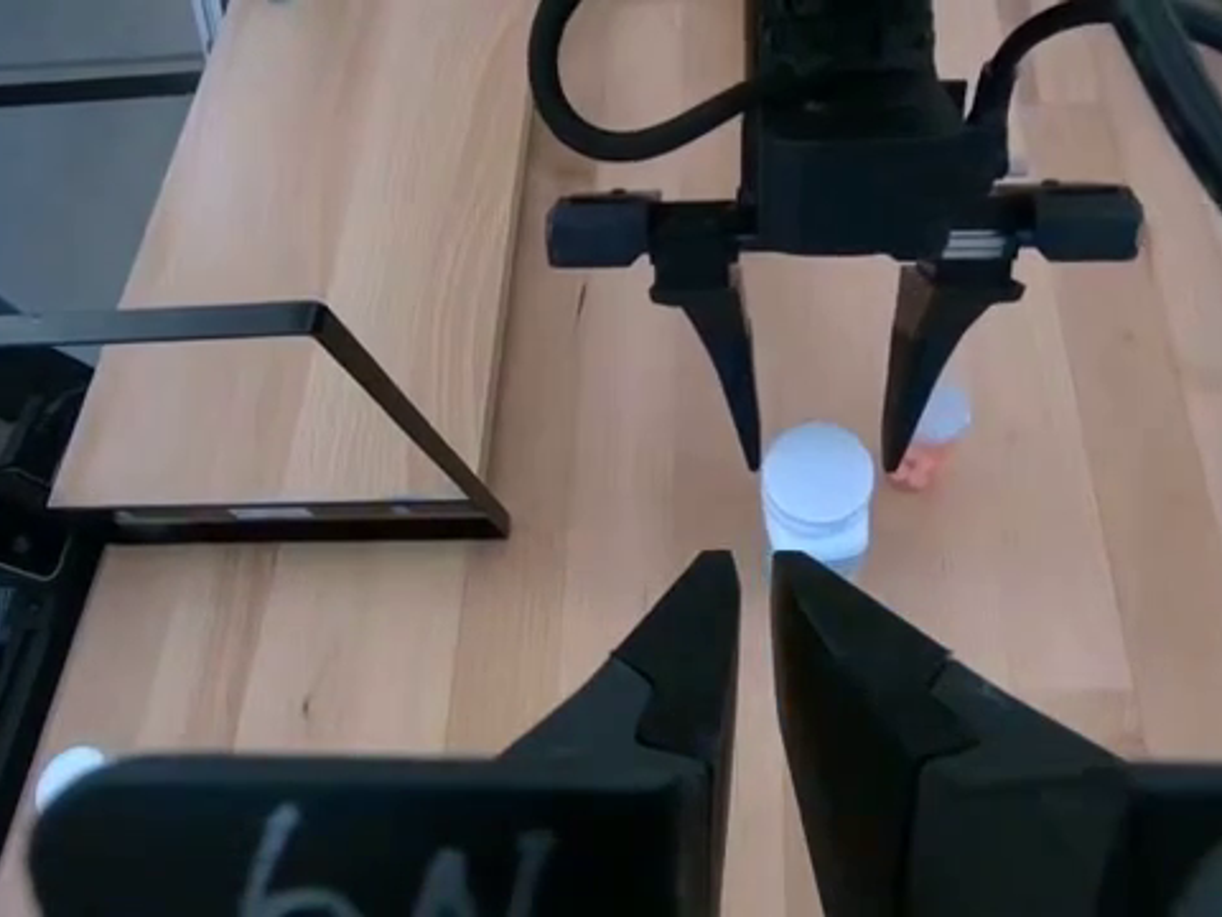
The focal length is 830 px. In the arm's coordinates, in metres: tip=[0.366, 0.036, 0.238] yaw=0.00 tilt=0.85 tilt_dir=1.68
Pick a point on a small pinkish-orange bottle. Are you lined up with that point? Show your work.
Small pinkish-orange bottle: at (943, 424)
Going straight down, the gripper lands at: (774, 789)
Offset right in the image ≈ 0.071 m
Offset up in the image ≈ 0.123 m
Image right, in the arm's axes = (cos(yaw), sin(yaw)) = (cos(0.00), sin(0.00)) = (1.000, 0.000)
Image up, in the arm's axes = (-sin(yaw), cos(yaw)) = (0.000, 1.000)
Move = offset right × image right + offset up × image up = 0.071 × (1.000, 0.000) + 0.123 × (0.000, 1.000) = (0.071, 0.123) m
Target = tip + move = (0.366, 0.036) + (0.071, 0.123) = (0.437, 0.159) m
Distance to move = √(0.071² + 0.123²) = 0.142 m
Lined up (within 0.02 m)? 0.142 ≥ 0.02, so no
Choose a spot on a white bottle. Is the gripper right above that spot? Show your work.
White bottle: at (818, 459)
Going straight down, the gripper lands at: (774, 789)
Offset right in the image ≈ 0.021 m
Offset up in the image ≈ 0.099 m
Image right, in the arm's axes = (cos(yaw), sin(yaw)) = (cos(0.00), sin(0.00)) = (1.000, 0.000)
Image up, in the arm's axes = (-sin(yaw), cos(yaw)) = (0.000, 1.000)
Move = offset right × image right + offset up × image up = 0.021 × (1.000, 0.000) + 0.099 × (0.000, 1.000) = (0.021, 0.099) m
Target = tip + move = (0.366, 0.036) + (0.021, 0.099) = (0.387, 0.135) m
Distance to move = √(0.021² + 0.099²) = 0.101 m
Lined up (within 0.02 m)? 0.101 ≥ 0.02, so no
